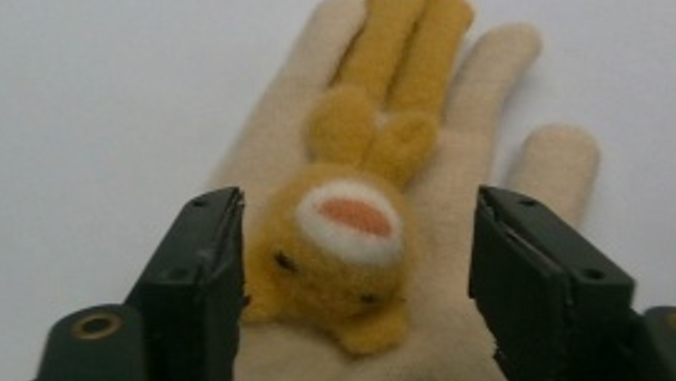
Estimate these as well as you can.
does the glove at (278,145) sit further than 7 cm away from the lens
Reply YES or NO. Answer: YES
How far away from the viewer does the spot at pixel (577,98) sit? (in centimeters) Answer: 20.4
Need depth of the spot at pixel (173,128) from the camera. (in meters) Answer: 0.175
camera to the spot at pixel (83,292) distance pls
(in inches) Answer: 5.6
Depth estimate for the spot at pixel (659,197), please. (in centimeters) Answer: 17.9
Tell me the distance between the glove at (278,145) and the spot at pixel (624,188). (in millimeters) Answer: 113
